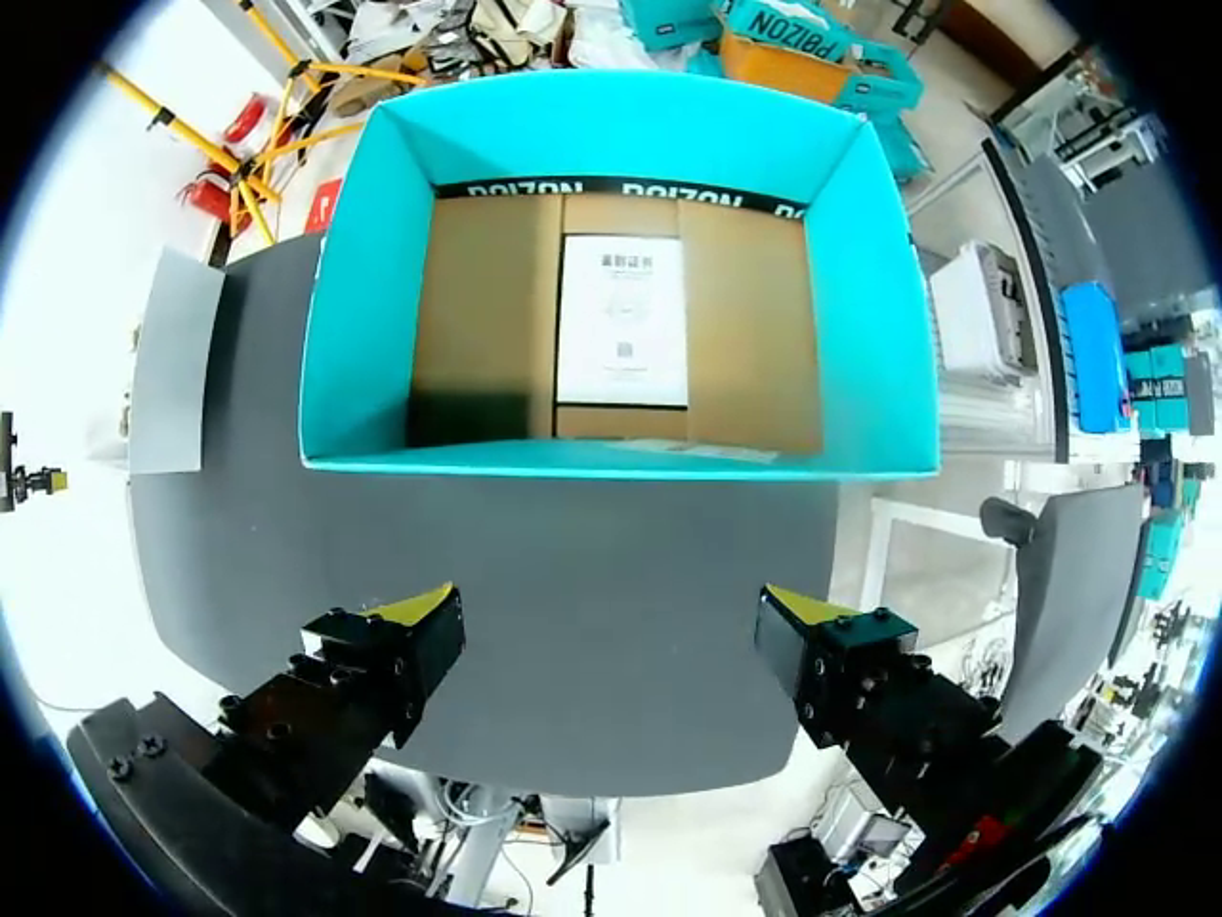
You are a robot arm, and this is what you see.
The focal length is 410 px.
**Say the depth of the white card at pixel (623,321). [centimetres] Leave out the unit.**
34.7

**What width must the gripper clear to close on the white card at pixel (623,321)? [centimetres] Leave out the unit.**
11.5

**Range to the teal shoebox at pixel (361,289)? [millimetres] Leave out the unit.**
240

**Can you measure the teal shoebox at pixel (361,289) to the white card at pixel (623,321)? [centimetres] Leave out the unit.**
22.4

